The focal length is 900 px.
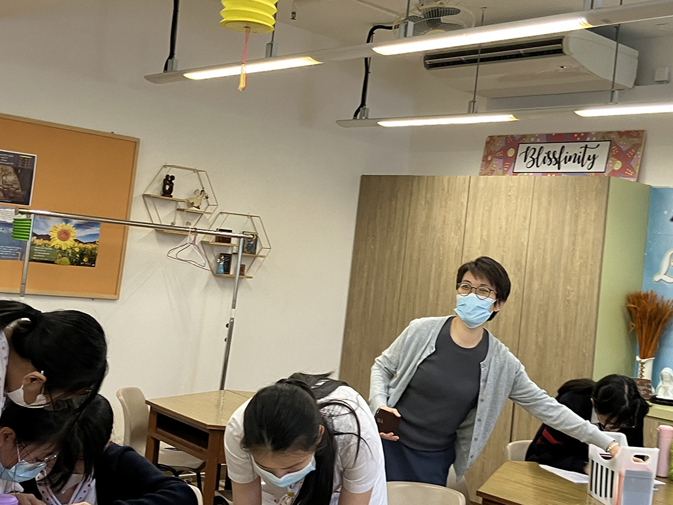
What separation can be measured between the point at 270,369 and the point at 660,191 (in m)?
3.47

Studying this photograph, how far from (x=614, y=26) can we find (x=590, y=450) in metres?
3.72

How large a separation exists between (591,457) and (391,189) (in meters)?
4.36

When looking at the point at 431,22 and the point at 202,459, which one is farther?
the point at 431,22

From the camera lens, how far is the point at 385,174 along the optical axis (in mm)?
8197

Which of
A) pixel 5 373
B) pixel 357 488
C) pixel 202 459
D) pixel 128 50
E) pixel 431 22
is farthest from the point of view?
pixel 128 50

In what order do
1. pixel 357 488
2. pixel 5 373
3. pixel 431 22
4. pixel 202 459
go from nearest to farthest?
pixel 5 373
pixel 357 488
pixel 202 459
pixel 431 22

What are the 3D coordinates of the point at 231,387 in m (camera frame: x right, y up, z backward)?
(-0.83, -1.08, -7.37)

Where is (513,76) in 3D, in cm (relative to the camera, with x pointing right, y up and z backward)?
(129, 129, -646)

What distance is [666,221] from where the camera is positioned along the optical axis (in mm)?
6254

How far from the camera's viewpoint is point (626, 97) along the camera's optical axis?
626 cm

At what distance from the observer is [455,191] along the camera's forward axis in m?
7.07

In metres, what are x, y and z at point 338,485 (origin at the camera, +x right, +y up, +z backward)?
(0.01, -0.65, -2.56)

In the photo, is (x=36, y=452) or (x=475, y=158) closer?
(x=36, y=452)

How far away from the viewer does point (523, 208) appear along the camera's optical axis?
6.55 meters

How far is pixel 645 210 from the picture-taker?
6.34 m

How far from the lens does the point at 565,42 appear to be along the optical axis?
5758mm

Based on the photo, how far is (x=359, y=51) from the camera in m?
4.92

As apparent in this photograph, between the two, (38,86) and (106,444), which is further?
(38,86)

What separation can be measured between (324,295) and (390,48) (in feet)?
11.6

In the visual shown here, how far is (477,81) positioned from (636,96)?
46.9 inches

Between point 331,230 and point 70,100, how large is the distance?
2.49 meters

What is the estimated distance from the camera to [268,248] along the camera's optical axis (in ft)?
24.7
